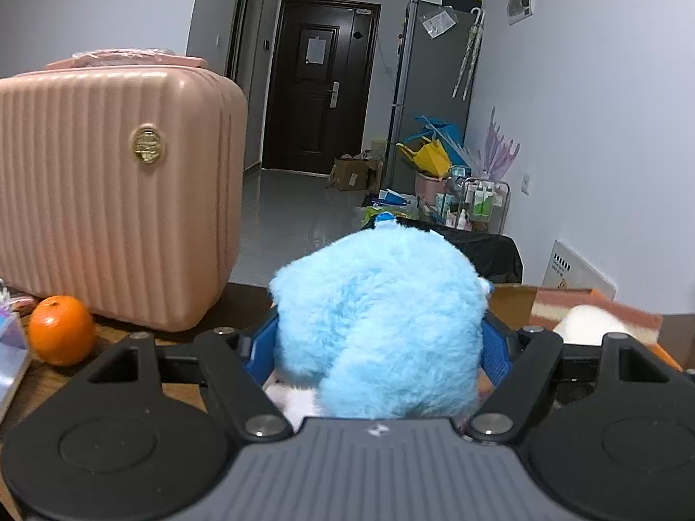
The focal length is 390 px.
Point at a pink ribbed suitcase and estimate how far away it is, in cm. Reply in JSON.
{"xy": [106, 201], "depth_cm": 25.7}
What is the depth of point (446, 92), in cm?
273.5
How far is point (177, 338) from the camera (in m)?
0.311
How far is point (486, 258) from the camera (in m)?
1.078
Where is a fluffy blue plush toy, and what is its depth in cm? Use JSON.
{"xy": [382, 321], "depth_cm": 12.0}
